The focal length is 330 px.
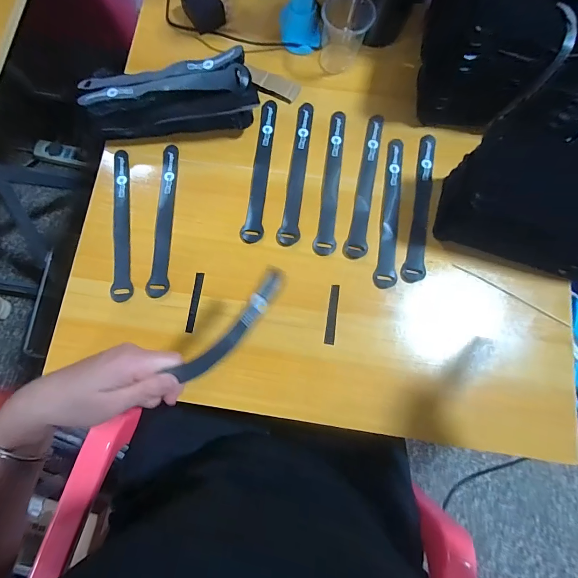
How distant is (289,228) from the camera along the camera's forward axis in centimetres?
41.8

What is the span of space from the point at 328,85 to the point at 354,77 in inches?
1.67

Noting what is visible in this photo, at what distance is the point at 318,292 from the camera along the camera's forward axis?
40.5 cm

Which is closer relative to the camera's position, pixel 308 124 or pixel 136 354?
pixel 136 354

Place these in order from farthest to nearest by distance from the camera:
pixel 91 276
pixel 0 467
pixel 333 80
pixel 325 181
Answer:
pixel 333 80 → pixel 325 181 → pixel 91 276 → pixel 0 467

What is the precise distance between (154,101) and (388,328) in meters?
0.388

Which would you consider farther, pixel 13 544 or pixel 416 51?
pixel 416 51

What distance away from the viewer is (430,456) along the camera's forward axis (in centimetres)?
89.0

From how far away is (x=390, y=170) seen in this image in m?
0.456

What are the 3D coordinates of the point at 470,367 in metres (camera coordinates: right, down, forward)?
(0.207, 0.093, 0.407)

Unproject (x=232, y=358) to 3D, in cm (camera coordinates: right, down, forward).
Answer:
(-6.9, 8.4, 38.8)

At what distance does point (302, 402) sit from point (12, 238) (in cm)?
100.9

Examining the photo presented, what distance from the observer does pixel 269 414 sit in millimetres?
384

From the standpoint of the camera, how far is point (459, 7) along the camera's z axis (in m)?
0.421

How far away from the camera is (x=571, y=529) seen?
937mm

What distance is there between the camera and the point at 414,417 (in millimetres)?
390

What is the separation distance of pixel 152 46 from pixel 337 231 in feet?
1.294

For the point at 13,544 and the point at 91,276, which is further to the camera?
the point at 91,276

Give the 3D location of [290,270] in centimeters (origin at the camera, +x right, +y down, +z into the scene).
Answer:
(0.0, -2.1, 40.9)

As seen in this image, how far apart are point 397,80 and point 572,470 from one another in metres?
1.088

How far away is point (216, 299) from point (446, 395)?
0.950 feet

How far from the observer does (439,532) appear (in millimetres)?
398

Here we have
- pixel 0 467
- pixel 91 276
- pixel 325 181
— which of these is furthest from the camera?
pixel 325 181
